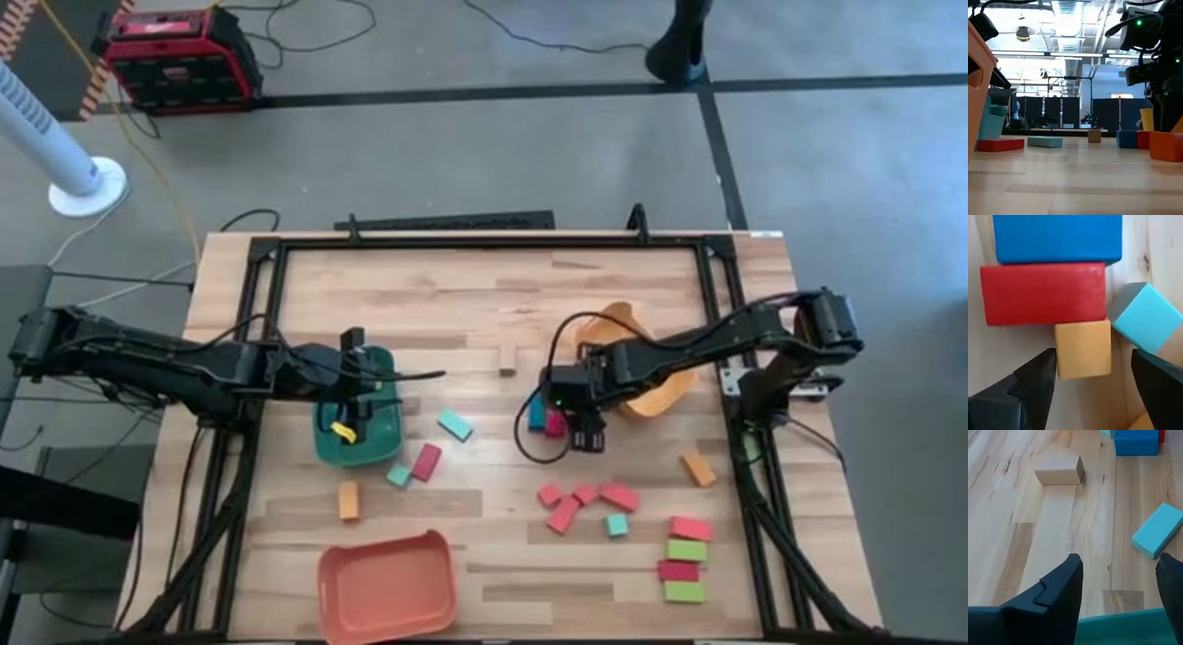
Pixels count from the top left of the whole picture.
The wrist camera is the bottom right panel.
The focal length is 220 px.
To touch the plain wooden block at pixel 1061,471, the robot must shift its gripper 0.060 metres to the left, 0.029 metres up and 0.195 metres forward.
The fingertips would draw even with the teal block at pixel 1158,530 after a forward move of 0.115 metres.
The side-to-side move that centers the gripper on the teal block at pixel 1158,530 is 0.052 metres to the right.
